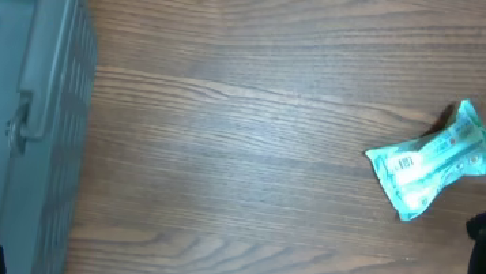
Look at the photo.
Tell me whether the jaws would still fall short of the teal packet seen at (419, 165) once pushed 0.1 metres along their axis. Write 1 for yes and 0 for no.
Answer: 1
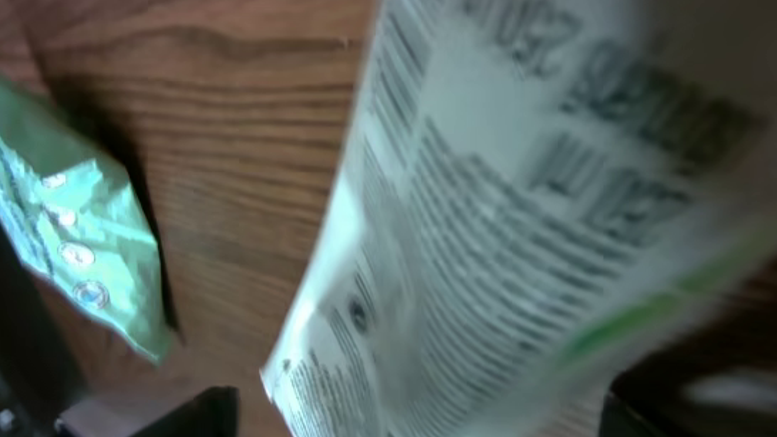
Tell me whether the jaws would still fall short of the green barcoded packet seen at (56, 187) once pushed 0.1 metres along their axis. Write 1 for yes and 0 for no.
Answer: 0
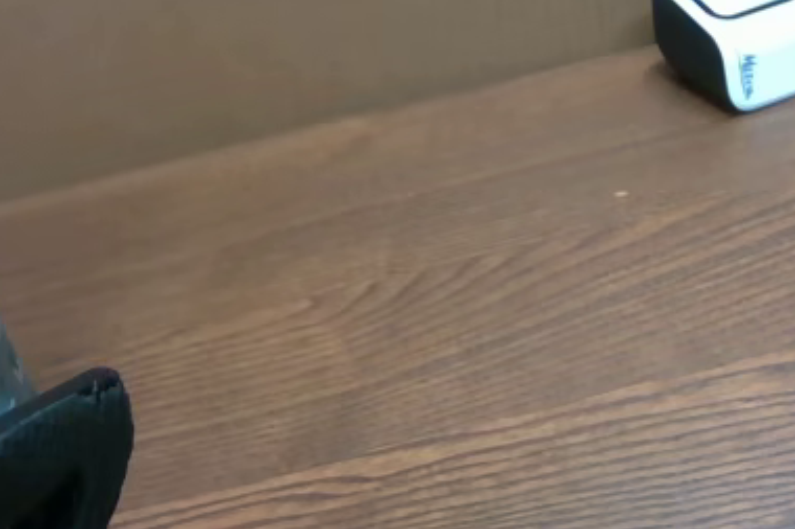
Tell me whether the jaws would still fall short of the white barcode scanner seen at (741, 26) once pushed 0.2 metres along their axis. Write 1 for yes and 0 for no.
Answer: 1
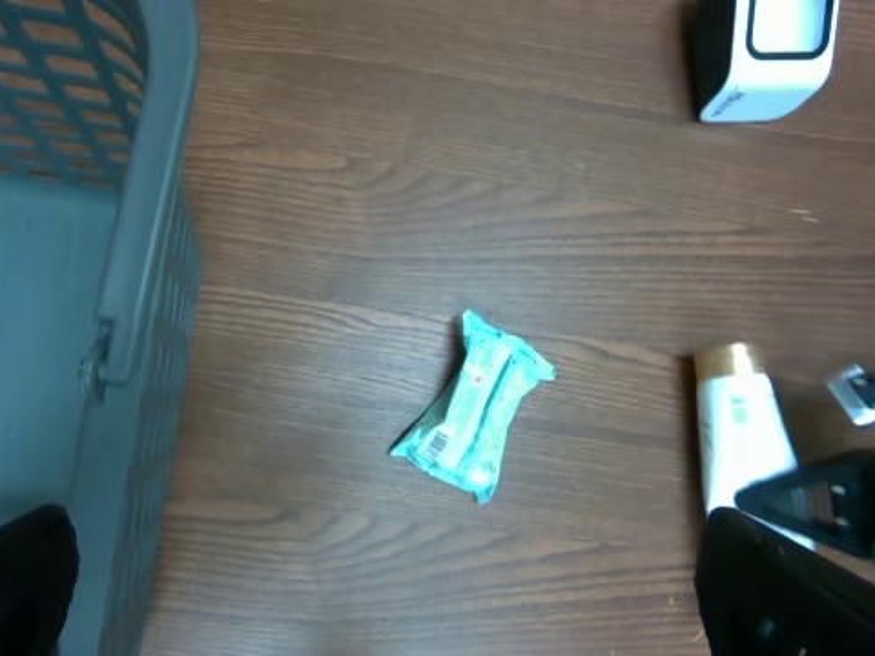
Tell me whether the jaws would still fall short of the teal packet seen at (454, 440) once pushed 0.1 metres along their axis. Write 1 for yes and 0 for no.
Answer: 1
